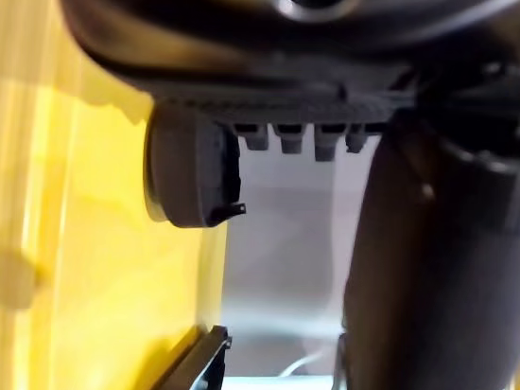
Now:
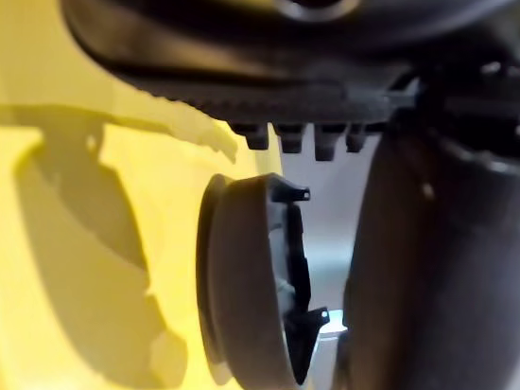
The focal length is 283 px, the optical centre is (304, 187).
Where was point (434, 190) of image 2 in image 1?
on the gripper
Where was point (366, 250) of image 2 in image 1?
on the gripper
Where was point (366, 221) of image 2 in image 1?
on the gripper
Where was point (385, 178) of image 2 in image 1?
on the gripper
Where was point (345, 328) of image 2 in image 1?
on the gripper
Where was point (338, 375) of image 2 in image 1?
on the gripper
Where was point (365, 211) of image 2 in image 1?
on the gripper
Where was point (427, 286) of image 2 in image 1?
on the gripper
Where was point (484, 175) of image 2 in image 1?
on the gripper
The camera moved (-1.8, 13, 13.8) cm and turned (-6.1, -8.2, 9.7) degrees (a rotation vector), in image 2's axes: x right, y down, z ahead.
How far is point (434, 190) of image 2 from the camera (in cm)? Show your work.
Match in image 1: it moves with the camera, so can't triangulate
Estimated depth: about 4.5 cm
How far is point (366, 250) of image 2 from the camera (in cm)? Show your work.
Match in image 1: it moves with the camera, so can't triangulate
Estimated depth: about 6.3 cm
